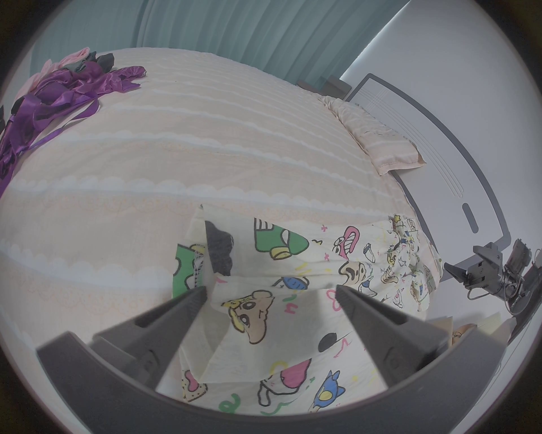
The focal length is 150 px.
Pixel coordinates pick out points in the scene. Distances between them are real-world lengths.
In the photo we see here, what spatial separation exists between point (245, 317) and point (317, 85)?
1.816 metres

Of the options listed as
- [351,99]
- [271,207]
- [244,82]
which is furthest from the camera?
[351,99]

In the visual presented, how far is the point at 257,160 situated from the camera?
0.185 meters

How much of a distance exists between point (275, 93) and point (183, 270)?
59.8 cm

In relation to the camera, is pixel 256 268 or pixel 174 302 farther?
pixel 256 268

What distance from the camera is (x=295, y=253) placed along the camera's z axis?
4.43 inches

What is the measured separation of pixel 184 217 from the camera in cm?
10.9

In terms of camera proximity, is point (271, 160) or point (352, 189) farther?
point (352, 189)

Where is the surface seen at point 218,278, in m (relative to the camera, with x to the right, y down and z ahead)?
(-0.033, 0.040, 0.087)

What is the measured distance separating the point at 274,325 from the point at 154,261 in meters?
0.096

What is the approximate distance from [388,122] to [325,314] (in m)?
1.178

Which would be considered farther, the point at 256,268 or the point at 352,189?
the point at 352,189

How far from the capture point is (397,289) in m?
0.152

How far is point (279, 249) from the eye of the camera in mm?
108

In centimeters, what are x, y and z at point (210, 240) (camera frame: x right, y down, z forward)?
(-3.9, 1.5, 9.2)

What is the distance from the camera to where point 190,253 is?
0.087 m

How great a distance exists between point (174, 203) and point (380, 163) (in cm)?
72.7

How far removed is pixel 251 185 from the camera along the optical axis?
0.519 ft

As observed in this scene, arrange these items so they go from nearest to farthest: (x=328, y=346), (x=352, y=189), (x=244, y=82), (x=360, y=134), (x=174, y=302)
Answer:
1. (x=174, y=302)
2. (x=328, y=346)
3. (x=352, y=189)
4. (x=244, y=82)
5. (x=360, y=134)

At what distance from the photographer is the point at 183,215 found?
0.361 feet

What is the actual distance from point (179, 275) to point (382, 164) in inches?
29.81

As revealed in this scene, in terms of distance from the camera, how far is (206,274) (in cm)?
8.7

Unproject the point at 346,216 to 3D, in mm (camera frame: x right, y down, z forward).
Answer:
(120, 0, 214)
